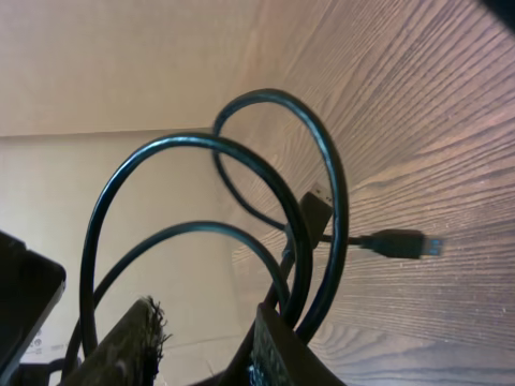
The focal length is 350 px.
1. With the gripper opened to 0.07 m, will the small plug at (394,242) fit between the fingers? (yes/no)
Yes
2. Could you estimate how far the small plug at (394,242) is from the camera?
~0.346 m
